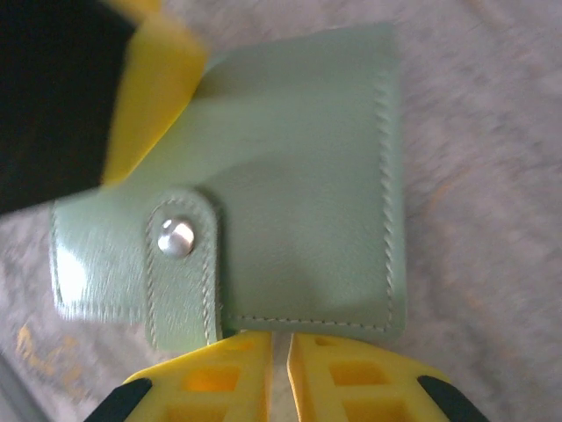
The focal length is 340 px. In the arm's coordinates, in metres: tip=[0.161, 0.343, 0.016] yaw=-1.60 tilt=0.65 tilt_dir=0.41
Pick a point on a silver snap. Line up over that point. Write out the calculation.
Silver snap: pixel (176, 239)
Where the gripper would land: (286, 340)
Offset right in the image ≈ -0.021 m
Offset up in the image ≈ 0.027 m
Image right, in the arm's axes = (cos(yaw), sin(yaw)) = (cos(-1.60), sin(-1.60)) = (-0.029, -1.000)
Image up, in the arm's axes = (-sin(yaw), cos(yaw)) = (1.000, -0.029)
Move = offset right · image right + offset up · image up = -0.021 · (-0.029, -1.000) + 0.027 · (1.000, -0.029) = (0.028, 0.020) m
Target = tip + move = (0.161, 0.343) + (0.028, 0.020) = (0.189, 0.363) m
Distance to move = √(0.028² + 0.020²) = 0.034 m
Lined up before moving (within 0.02 m)? 0.034 ≥ 0.02, so no
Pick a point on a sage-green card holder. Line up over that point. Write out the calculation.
Sage-green card holder: pixel (277, 164)
Where the gripper would land: (286, 340)
Offset right in the image ≈ 0.004 m
Offset up in the image ≈ 0.044 m
Image right, in the arm's axes = (cos(yaw), sin(yaw)) = (cos(-1.60), sin(-1.60)) = (-0.029, -1.000)
Image up, in the arm's axes = (-sin(yaw), cos(yaw)) = (1.000, -0.029)
Move = offset right · image right + offset up · image up = 0.004 · (-0.029, -1.000) + 0.044 · (1.000, -0.029) = (0.044, -0.005) m
Target = tip + move = (0.161, 0.343) + (0.044, -0.005) = (0.205, 0.338) m
Distance to move = √(0.044² + (-0.005)²) = 0.044 m
Lined up before moving (within 0.02 m)? 0.044 ≥ 0.02, so no
